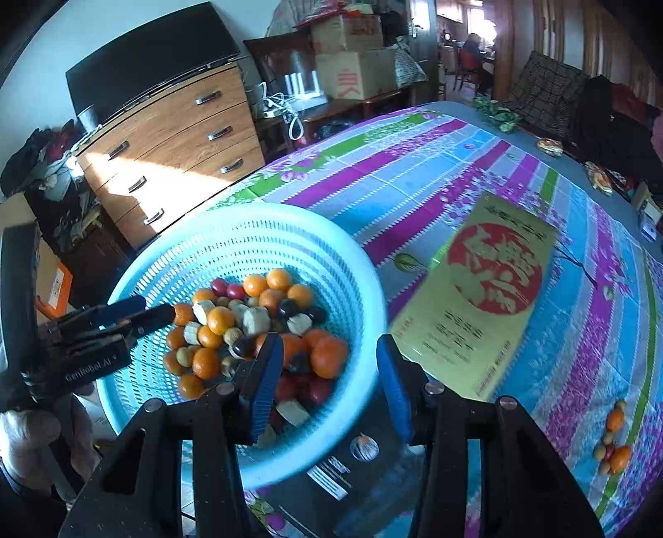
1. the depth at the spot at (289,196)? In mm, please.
~513 millimetres
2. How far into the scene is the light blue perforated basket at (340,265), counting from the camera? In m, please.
~0.292 metres
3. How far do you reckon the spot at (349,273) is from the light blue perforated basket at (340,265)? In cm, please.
~2.3 centimetres
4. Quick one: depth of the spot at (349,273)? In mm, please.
~273 millimetres
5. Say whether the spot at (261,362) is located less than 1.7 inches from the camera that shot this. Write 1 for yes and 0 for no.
0
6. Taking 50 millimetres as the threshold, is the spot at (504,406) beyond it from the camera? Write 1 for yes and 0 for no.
1
